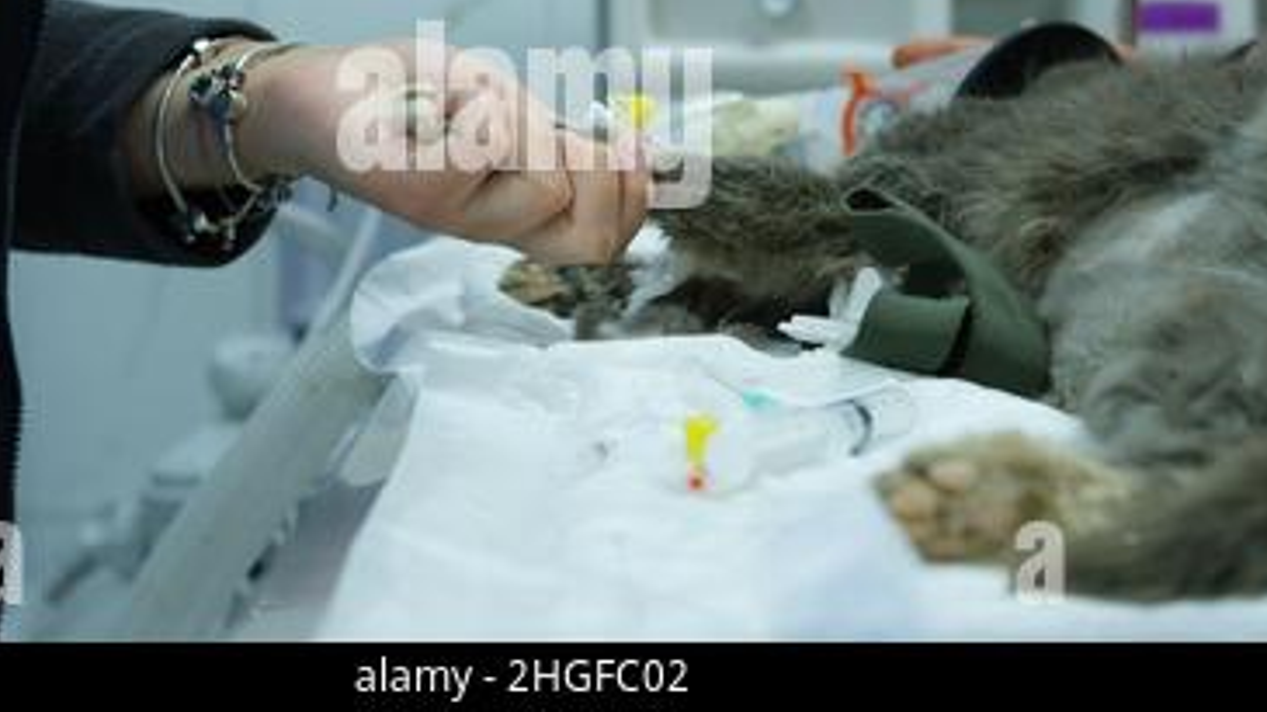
In this image, is the beaded bracelet at [223, 119] narrower than 4.8 in? Answer yes or no.
yes
How long is the beaded bracelet at [223, 119] at its longest point in inches?
Estimated 3.2 in.
Please tell me the depth of the beaded bracelet at [223, 119] as seen from the camera. In inches, please.
Its depth is about 37.9 in.
